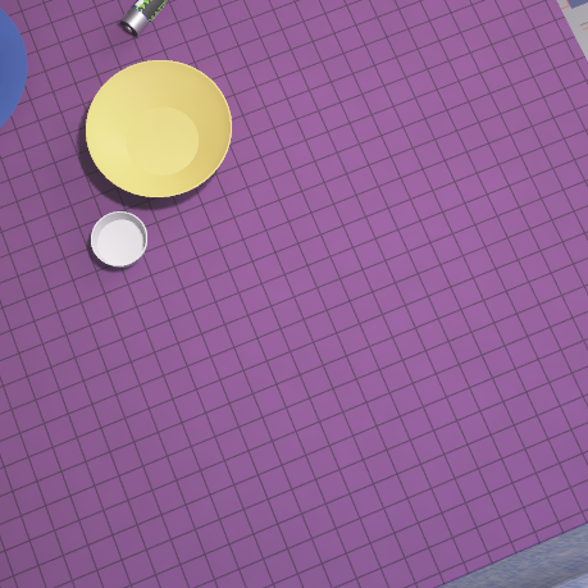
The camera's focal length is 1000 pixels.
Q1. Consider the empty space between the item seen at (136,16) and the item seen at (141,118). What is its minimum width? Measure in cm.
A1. Approx. 5.3 cm

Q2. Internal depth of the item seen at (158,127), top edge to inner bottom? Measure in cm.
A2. Approx. 3.7 cm

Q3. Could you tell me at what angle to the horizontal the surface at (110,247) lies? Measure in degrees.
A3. Approx. 0°

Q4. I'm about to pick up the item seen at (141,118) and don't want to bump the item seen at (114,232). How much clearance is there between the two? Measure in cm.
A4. Approx. 2.5 cm

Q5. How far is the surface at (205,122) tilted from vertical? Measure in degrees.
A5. Approx. 48°

